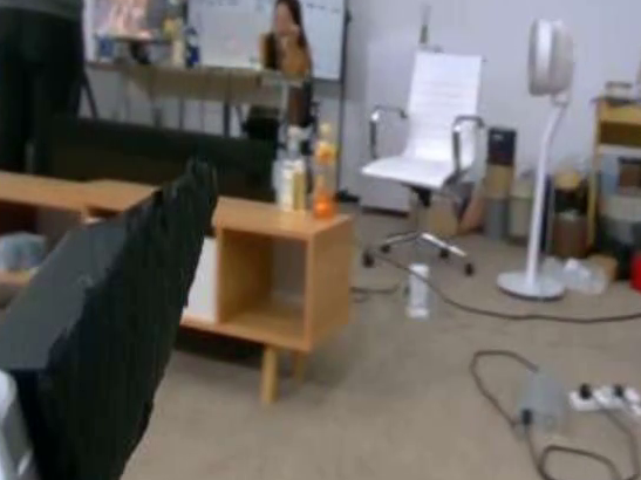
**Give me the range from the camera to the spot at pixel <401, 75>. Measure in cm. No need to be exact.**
445 cm

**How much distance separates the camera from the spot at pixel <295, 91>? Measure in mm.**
3390 mm

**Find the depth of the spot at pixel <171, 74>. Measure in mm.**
3119 mm

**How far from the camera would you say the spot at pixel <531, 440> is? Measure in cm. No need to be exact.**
150 cm

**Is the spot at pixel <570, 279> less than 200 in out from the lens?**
Yes

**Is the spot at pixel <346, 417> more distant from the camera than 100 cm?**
Yes

